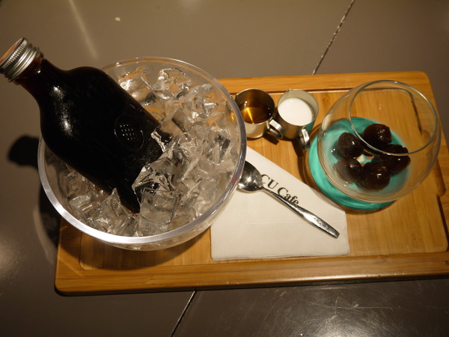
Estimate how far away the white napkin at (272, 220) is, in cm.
47.7
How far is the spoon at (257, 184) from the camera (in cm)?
46.6
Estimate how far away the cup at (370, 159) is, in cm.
44.9
